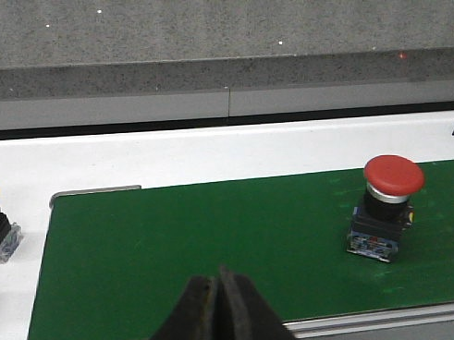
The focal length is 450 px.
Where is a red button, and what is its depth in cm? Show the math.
Pixel: (392, 175)
Edge pixels: (365, 175), (423, 175)
Span in pixels = 423 - 365 = 58 px
Real span ≈ 3.8 cm
Depth = focal length · real span / span in pixels = 450 · 3.8 / 58 = 29.5 cm
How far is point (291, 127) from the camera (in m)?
0.589
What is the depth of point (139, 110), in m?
0.574
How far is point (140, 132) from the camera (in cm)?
58.6
